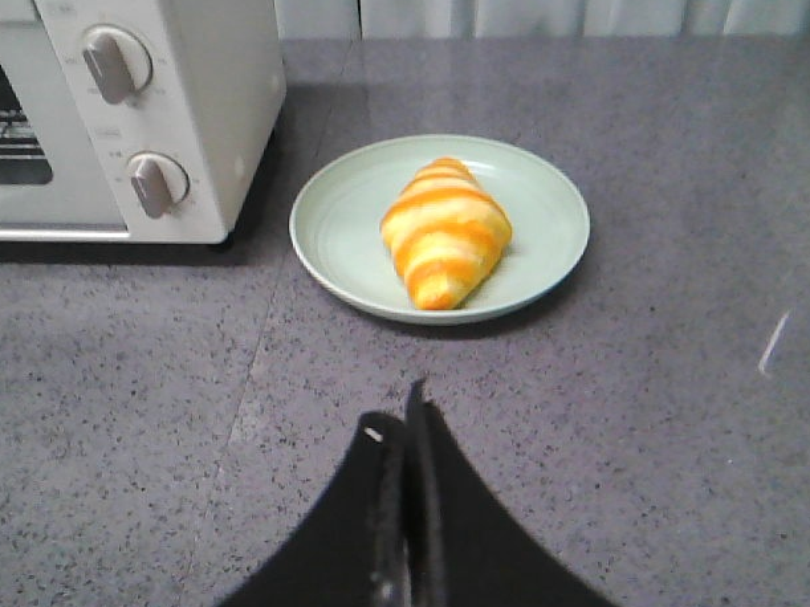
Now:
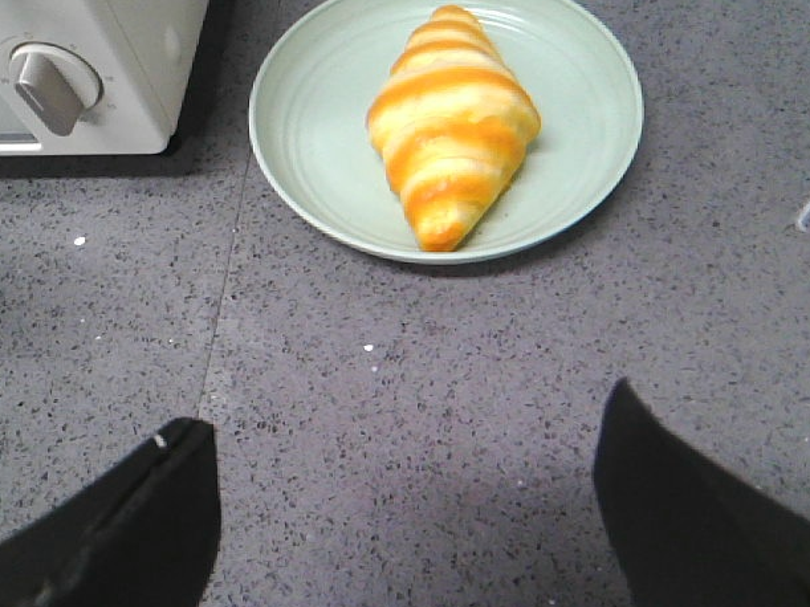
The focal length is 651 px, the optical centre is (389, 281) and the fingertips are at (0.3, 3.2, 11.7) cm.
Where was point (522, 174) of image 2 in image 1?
[499, 269]
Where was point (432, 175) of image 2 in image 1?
[429, 258]
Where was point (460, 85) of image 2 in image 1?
[451, 198]
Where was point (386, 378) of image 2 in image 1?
[387, 409]
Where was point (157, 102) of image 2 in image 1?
[224, 204]
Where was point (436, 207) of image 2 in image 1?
[431, 280]
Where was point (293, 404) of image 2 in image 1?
[310, 426]
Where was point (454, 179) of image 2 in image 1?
[445, 260]
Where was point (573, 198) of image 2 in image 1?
[539, 283]
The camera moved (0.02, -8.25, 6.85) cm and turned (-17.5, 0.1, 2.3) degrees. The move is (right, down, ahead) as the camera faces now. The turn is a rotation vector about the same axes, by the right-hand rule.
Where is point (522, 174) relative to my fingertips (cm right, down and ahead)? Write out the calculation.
Same point in image 1: (499, 269)
Lens distortion: small
Corrected for the turn = (499, 269) rotated by (17.5, -0.1, -2.3) degrees = (499, 58)
Shift in y = 58 - 174 = -116 px
Pixels from centre = 58 - 281 = -223 px
Depth = (focal length · move down - pixels from centre · move ahead) / shift = (651 · (-8.25) - (-223) · 6.85) / (-116) = (-5370.75 - (-1527.55)) / (-116) = -3843.2 / (-116) = 33.1 cm
Right of the camera = (x - centre x) · depth / focal length = (522 - 389) · 33.1 / 651 = 6.8 cm
Down from the camera = (y - centre y) · depth / focal length = (174 - 281) · 33.1 / 651 = -5.4 cm
Offset = (right, down, depth) - fingertips = (6.8, -5.4, 33.1) - (0.3, 3.2, 11.7) = (6.5, -8.6, 21.4) cm
If I closed now, would that point be between the fingertips? no
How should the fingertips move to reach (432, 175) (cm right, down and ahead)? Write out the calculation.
Same point in image 1: (429, 258)
Lens distortion: small
Corrected for the turn = (429, 258) rotated by (17.5, -0.1, -2.3) degrees = (425, 49)
Shift in y = 49 - 175 = -126 px
Pixels from centre = 49 - 281 = -232 px
Depth = (focal length · move down - pixels from centre · move ahead) / shift = (651 · (-8.25) - (-232) · 6.85) / (-126) = (-5370.75 - (-1589.2)) / (-126) = -3781.55 / (-126) = 30.0 cm
Right of the camera = (x - centre x) · depth / focal length = (432 - 389) · 30.0 / 651 = 2.0 cm
Down from the camera = (y - centre y) · depth / focal length = (175 - 281) · 30.0 / 651 = -4.9 cm
Offset = (right, down, depth) - fingertips = (2.0, -4.9, 30.0) - (0.3, 3.2, 11.7) = (1.7, -8.1, 18.3) cm
If I closed now, would that point be between the fingertips? no
